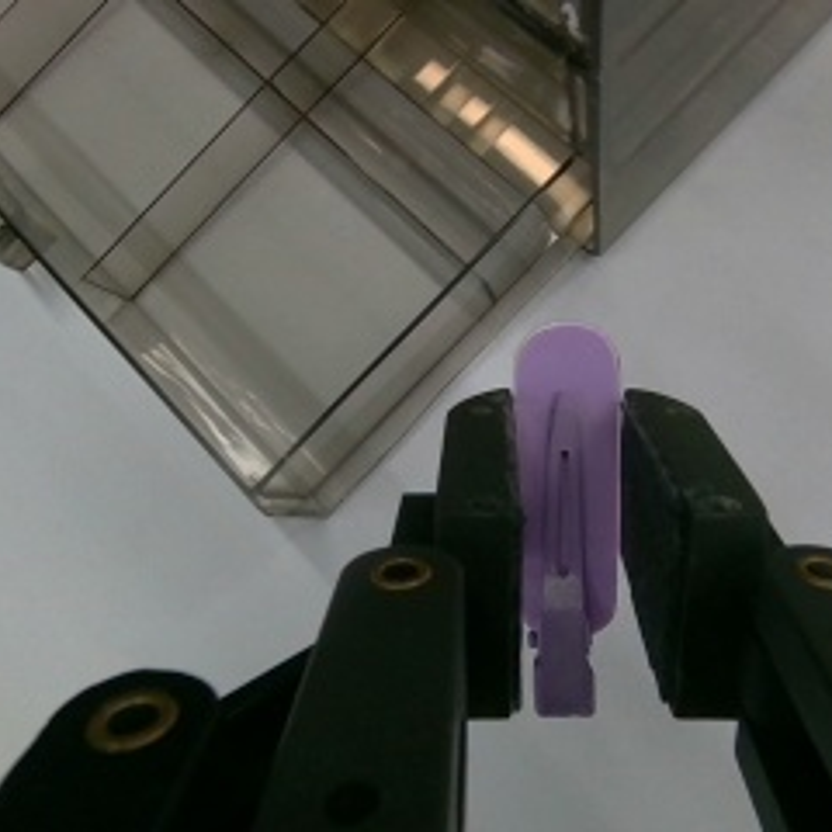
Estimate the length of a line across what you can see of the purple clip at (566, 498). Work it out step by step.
True size ≈ 4.5 cm
Endpoints: (566, 327), (566, 715)
Size in the image = 715 - 327 = 388 px
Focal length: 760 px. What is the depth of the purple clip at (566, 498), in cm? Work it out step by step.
Distance = focal length * true size / size in the image = 760 * 4.5 / 388 = 8.8 cm
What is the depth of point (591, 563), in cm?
9.2
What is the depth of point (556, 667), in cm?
8.7
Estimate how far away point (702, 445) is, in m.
0.084
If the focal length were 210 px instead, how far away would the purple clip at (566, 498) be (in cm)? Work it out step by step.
Distance = focal length * true size / size in the image = 210 * 4.5 / 388 = 2.4 cm
